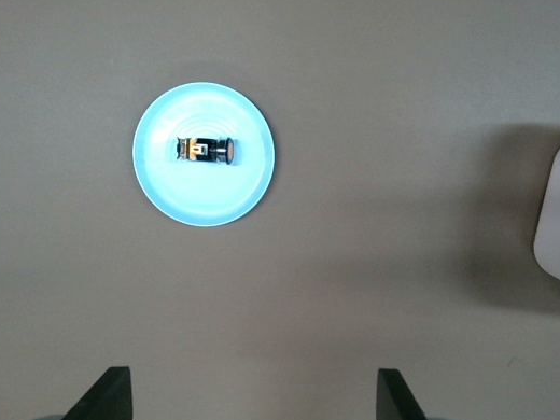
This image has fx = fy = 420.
Prompt: Camera distance of pixel column 226, row 348 (inches)? A rough figure will do.
Response: 24

Prompt: Say how far pixel column 52, row 380 is from pixel column 85, row 395. Give it in inches. A rough figure will do.
Response: 24

Prompt: Please compare pixel column 85, row 395 and pixel column 49, row 415 and say which is nearer to the camera.
Response: pixel column 85, row 395

Prompt: how far away is pixel column 298, row 261 from the camera in this shot
Give it in inches. A rough figure will do.
Response: 23

